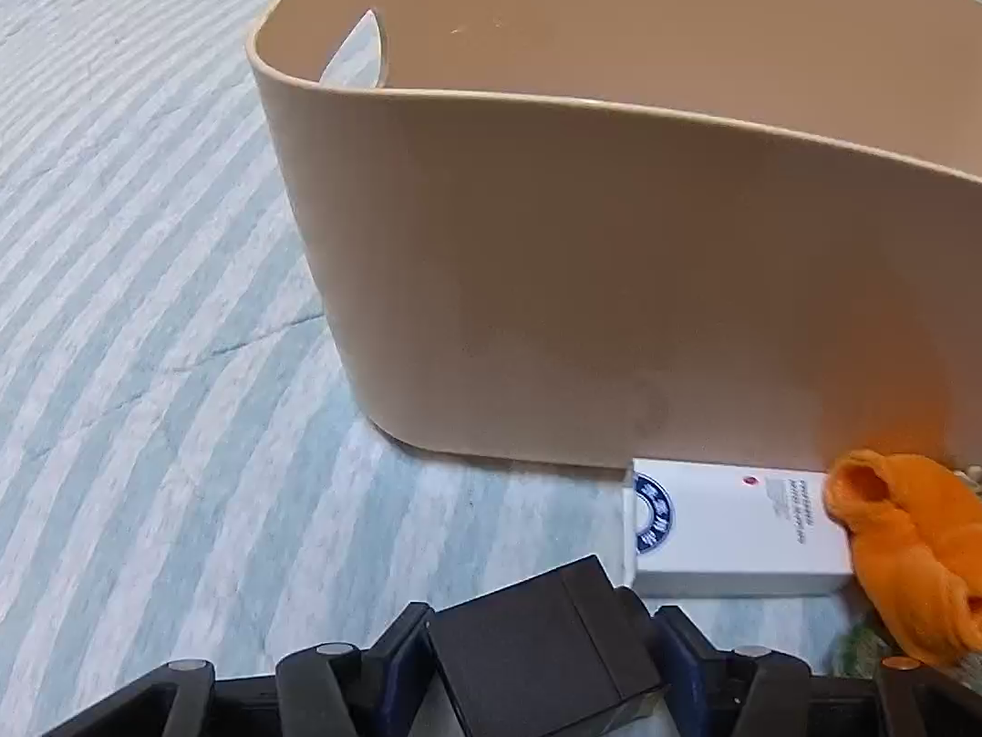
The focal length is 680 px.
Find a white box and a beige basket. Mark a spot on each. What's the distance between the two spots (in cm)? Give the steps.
White box: pixel (728, 536), depth ≈ 16.8 cm
Beige basket: pixel (728, 299), depth ≈ 12.7 cm
Offset across the image ≈ 5.2 cm
Depth offset = 16.8 - 12.7 = 4.1 cm
Distance = sqrt(offset across the image^2 + depth offset^2) = sqrt(5.2^2 + 4.1^2) = 6.6 cm
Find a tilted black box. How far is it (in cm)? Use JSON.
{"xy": [545, 672], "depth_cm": 12.2}
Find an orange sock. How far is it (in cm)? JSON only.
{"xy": [923, 554], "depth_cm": 14.6}
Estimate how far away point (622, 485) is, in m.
0.189
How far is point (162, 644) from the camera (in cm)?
15.2
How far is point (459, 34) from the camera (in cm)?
24.1
